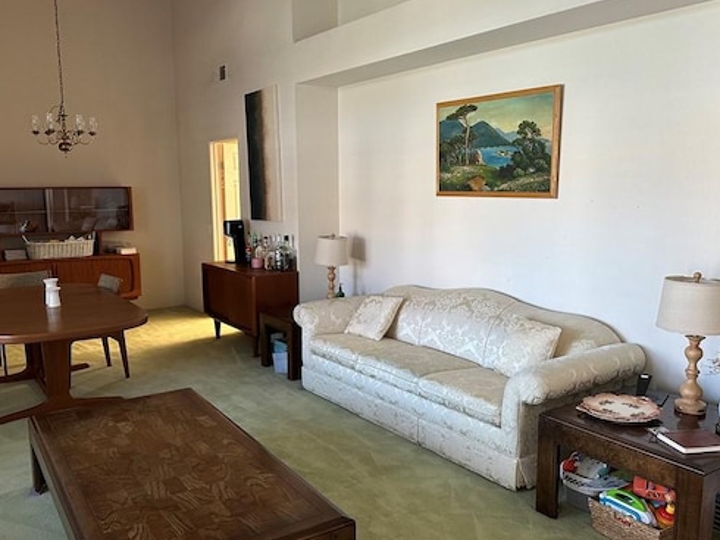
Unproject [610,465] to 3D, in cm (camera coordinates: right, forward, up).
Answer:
(110, 285, -86)

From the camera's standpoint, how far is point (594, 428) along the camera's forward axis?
2.78m

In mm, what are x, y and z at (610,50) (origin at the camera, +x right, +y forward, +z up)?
(1368, 3567, 1197)

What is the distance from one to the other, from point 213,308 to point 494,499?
3761 mm

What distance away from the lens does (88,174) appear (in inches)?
278

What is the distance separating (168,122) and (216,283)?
2.57 m

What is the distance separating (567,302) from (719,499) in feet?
4.59

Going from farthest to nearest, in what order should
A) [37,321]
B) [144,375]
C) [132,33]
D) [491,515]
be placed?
[132,33], [144,375], [37,321], [491,515]

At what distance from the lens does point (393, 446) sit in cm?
367

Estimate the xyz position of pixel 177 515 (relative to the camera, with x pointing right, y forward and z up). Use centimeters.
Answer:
(-61, 212, -82)

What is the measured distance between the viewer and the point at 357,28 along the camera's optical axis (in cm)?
456

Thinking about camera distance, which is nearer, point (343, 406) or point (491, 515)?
point (491, 515)

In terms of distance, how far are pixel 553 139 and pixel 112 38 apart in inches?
212

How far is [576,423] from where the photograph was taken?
2842 mm

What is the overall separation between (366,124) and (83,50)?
367 centimetres

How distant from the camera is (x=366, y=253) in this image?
18.1 ft

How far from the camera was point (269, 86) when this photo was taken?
18.7 ft

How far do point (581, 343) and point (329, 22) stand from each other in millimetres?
3487

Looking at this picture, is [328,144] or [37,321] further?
[328,144]

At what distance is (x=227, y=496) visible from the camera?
7.38ft

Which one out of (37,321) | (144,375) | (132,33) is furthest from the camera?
(132,33)

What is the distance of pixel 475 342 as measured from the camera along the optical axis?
3976 mm
